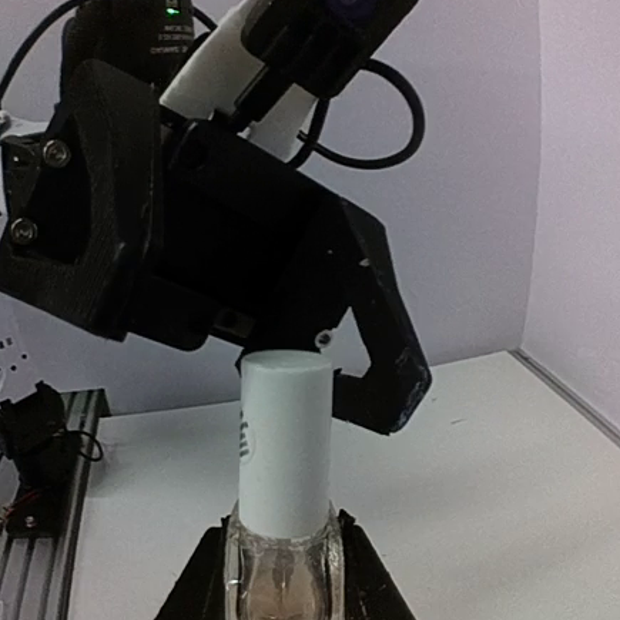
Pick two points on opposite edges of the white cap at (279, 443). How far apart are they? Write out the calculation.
Real size ≈ 1.5 cm
Edges: (240, 443), (329, 445)
Apparent size = √((329 − 240)² + (445 − 443)²) = 89 px
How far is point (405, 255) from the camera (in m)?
0.764
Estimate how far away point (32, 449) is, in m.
0.500
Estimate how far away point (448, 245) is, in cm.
77.4
